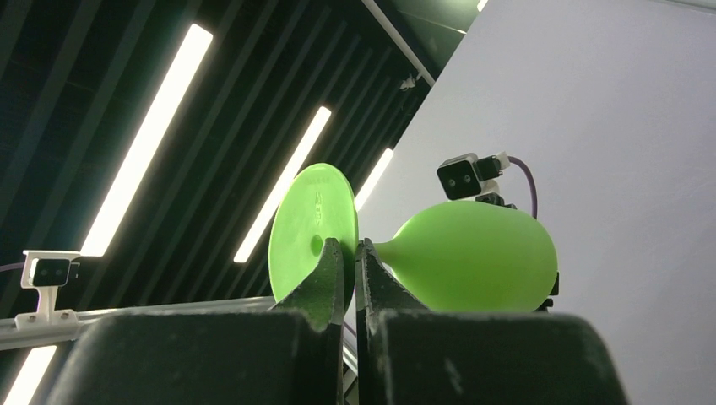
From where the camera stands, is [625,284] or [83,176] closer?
[625,284]

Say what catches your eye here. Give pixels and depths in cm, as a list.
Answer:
- bowl (473, 254): 17.9 cm

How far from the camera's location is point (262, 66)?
185.2 centimetres

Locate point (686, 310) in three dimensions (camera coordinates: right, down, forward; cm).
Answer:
(56.3, 18.1, 61.7)

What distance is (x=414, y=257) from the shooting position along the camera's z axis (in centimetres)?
17.6

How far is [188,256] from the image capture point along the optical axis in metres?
2.22

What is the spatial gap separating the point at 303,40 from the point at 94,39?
935 millimetres

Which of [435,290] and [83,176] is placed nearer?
[435,290]

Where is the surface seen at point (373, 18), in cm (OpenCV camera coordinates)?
(9.6, -102.8, 201.2)

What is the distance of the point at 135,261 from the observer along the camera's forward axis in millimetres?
2012

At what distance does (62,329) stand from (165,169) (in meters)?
1.43

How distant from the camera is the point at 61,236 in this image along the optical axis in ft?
5.56

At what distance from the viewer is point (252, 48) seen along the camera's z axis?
1759 mm

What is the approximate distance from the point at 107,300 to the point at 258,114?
1349 millimetres

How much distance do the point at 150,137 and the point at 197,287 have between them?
115.1 cm

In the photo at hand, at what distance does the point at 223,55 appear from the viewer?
1696 mm

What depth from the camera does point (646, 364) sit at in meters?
0.63

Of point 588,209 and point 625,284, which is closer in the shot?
point 625,284
